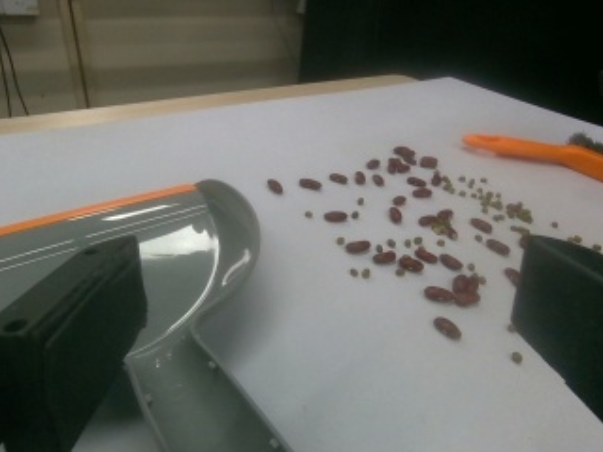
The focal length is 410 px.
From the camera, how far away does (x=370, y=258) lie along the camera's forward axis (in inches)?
9.98

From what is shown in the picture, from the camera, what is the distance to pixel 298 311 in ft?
0.69

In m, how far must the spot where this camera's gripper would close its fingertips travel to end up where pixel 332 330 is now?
0.10

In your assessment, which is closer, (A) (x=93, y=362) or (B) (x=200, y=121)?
(A) (x=93, y=362)

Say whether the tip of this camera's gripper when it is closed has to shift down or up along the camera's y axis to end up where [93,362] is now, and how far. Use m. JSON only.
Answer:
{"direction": "down", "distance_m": 0.017}

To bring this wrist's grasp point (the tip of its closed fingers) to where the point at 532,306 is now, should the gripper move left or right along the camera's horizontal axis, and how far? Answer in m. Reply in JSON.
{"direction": "right", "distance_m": 0.041}

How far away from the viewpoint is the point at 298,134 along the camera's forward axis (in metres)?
0.40

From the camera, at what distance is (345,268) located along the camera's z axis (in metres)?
0.24

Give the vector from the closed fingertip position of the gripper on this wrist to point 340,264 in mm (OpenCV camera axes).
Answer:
(16, 17, 132)

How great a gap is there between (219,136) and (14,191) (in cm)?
17.3

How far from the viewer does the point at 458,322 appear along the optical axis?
0.712ft

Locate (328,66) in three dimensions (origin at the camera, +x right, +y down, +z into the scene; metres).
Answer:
(0.101, -0.595, 1.523)

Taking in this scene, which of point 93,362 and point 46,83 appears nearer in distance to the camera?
point 93,362

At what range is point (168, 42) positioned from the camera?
1390 mm

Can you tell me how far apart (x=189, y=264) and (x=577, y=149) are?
1.294ft

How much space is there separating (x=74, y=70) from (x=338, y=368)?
4.562ft

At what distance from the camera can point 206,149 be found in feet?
1.16

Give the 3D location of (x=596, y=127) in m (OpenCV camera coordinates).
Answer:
(0.384, -0.129, 0.541)

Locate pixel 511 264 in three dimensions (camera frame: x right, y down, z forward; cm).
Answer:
(13.5, 2.5, 26.6)

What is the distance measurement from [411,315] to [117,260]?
0.562 feet

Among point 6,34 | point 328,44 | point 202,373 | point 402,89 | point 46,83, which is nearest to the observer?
point 202,373

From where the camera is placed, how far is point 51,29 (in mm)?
1157

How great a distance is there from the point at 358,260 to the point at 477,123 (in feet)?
1.13

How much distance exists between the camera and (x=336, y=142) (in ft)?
1.31

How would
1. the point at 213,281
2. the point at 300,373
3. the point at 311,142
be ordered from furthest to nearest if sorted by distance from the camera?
the point at 311,142
the point at 213,281
the point at 300,373

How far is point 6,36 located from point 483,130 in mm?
1268

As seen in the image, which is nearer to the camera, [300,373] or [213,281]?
[300,373]
